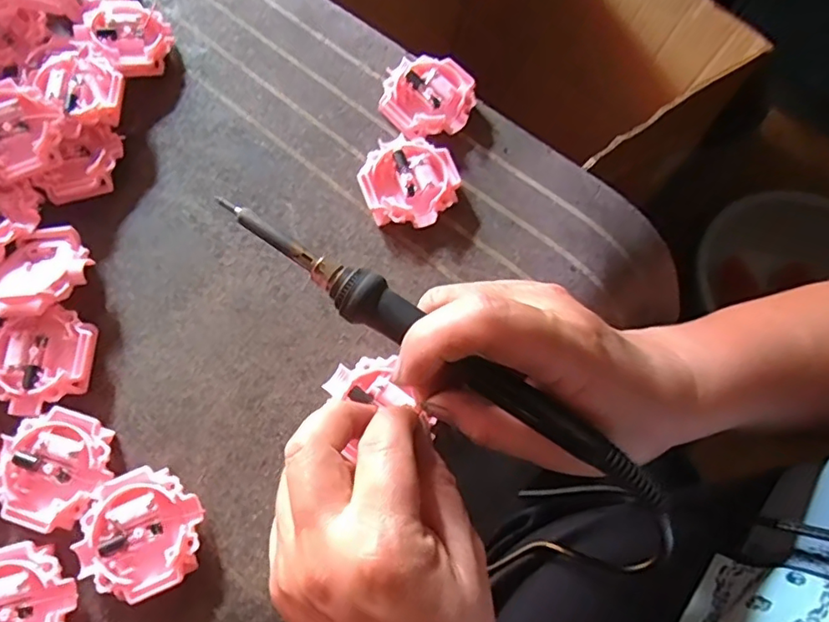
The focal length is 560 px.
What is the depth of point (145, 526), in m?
0.25
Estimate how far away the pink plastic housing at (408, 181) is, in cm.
31.4
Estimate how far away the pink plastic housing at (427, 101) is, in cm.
33.4
